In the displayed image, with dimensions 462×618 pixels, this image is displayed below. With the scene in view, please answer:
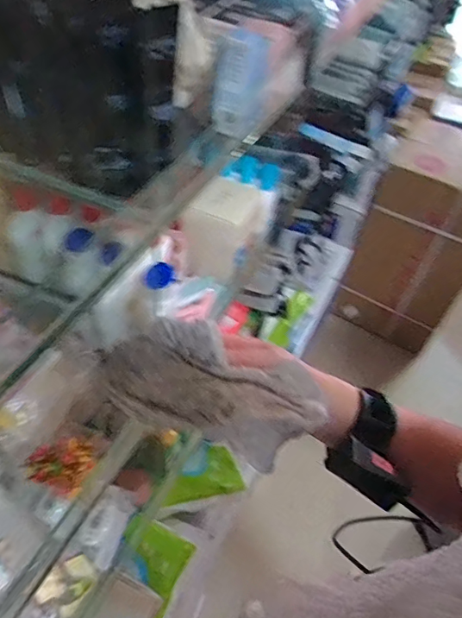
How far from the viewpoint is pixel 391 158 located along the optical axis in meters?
1.455

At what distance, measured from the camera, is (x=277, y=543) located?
4.128 ft

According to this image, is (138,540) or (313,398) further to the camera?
(138,540)

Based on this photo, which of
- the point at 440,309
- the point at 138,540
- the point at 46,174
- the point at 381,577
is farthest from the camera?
the point at 440,309

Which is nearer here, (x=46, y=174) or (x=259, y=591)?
(x=46, y=174)

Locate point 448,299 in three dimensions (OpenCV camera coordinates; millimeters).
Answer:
(811, -37, 1813)

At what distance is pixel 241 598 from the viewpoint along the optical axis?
123.4cm

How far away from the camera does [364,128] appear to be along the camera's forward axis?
4.104 feet

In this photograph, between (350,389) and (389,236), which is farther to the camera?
(389,236)

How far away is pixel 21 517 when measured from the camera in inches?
17.66

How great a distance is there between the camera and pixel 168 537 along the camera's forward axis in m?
0.829

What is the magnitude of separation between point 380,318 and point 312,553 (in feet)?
3.211

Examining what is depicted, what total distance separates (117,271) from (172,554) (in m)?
0.546

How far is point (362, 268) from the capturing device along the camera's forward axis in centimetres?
175.9

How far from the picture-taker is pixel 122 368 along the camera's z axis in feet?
1.177

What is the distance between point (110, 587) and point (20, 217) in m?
0.557

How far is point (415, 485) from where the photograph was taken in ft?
1.408

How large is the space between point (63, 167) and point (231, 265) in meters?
0.291

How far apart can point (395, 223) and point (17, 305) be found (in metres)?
1.329

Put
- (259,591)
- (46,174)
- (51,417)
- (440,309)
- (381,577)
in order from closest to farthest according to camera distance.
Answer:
(381,577)
(46,174)
(51,417)
(259,591)
(440,309)

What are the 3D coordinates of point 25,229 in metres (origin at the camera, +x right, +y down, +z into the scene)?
(-0.234, -0.091, 0.553)

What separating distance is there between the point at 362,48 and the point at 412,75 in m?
1.330

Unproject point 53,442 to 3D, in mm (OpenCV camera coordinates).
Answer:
(-166, 124, 454)
